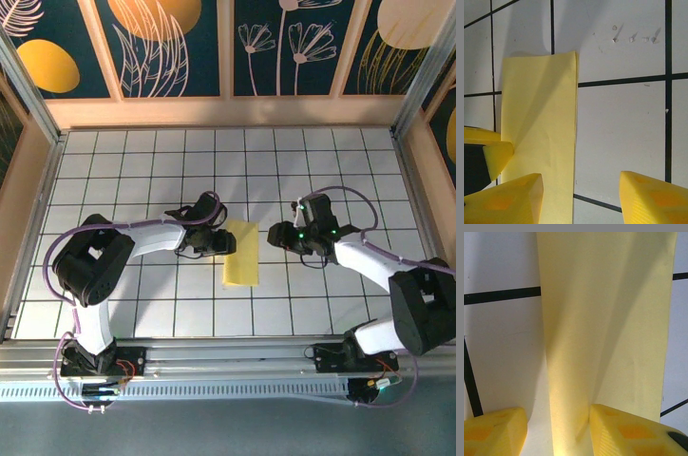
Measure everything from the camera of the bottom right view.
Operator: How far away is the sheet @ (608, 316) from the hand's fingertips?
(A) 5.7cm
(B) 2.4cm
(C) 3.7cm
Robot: A
